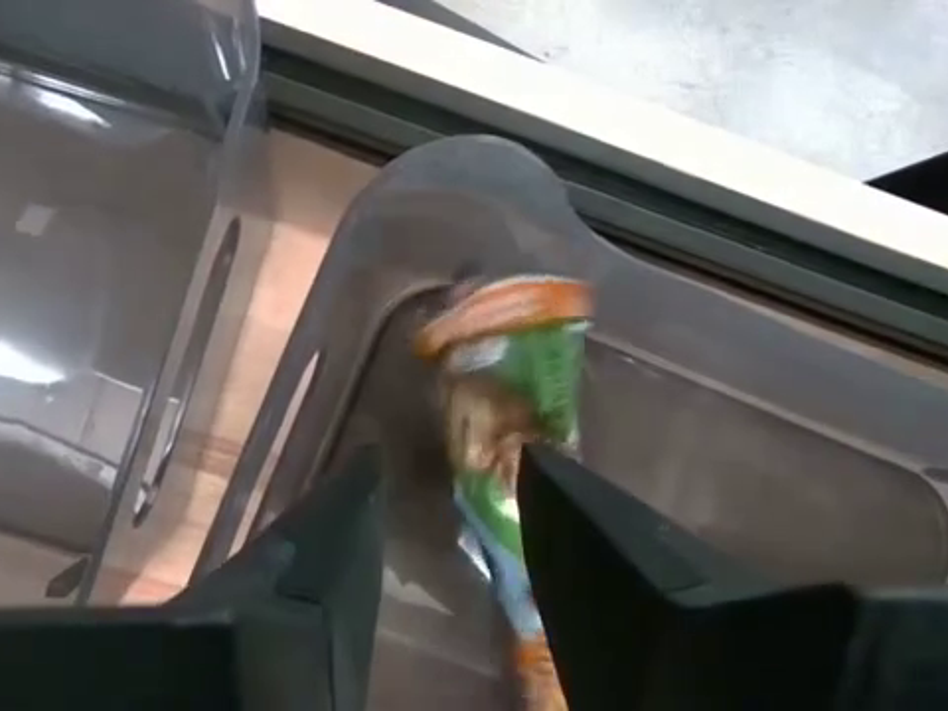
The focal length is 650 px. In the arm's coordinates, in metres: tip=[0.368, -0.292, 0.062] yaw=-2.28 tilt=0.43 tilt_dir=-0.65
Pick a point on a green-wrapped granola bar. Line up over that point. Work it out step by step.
Green-wrapped granola bar: at (508, 427)
Going straight down, the gripper lands at: (432, 442)
Gap right in the picture ~ 0.015 m
Gap up in the picture ~ 0.006 m
Picture right, in the arm's axes = (cos(yaw), sin(yaw)) = (cos(-2.28), sin(-2.28)) = (-0.651, -0.759)
Picture up, in the arm's axes = (-sin(yaw), cos(yaw)) = (0.759, -0.651)
Move = gap right * picture right + gap up * picture up = 0.015 * (-0.651, -0.759) + 0.006 * (0.759, -0.651) = (-0.005, -0.015) m
New position = tip + move = (0.368, -0.292) + (-0.005, -0.015) = (0.363, -0.307) m
Distance to move = sqrt((-0.005)**2 + (-0.015)**2) = 0.016 m
Lined up before the move (within 0.02 m)? 0.016 < 0.02, so yes
